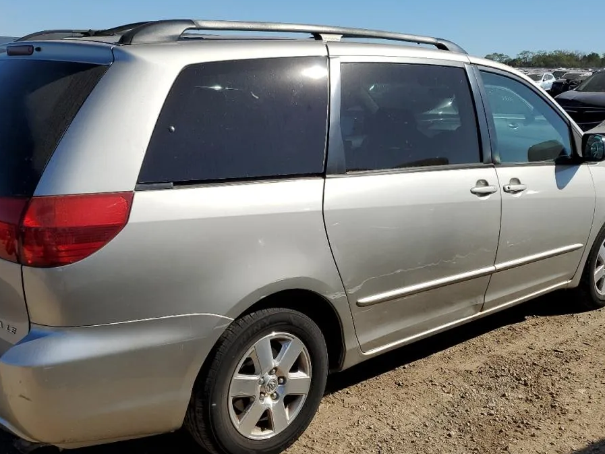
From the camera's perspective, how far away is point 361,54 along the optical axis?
3507mm

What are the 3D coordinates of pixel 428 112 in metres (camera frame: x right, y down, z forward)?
(0.68, -0.61, 3.84)

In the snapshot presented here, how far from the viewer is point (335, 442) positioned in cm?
332

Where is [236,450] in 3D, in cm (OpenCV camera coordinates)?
(-28, 95, 297)

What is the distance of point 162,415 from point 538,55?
2906 inches

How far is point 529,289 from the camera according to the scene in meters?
4.54

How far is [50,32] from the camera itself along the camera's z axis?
3.79 meters

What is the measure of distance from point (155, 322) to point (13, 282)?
52cm

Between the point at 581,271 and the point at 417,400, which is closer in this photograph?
the point at 417,400

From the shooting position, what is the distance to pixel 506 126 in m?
4.31

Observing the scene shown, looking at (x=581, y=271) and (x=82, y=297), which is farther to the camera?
(x=581, y=271)

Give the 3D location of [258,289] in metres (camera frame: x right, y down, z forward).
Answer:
(-0.18, 0.25, 2.85)

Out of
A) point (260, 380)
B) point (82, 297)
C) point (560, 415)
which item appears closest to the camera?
point (82, 297)

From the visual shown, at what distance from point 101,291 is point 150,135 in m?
0.61

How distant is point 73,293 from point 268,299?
866 millimetres

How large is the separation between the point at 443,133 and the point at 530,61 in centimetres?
6956

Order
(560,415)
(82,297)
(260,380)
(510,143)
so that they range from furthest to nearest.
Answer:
(510,143) > (560,415) > (260,380) > (82,297)

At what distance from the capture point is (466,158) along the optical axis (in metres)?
3.95

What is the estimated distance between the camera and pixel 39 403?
8.04 ft

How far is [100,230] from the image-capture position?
97.5 inches

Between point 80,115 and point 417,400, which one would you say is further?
point 417,400

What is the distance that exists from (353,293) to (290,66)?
1.07 m

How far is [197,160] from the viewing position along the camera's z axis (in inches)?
109
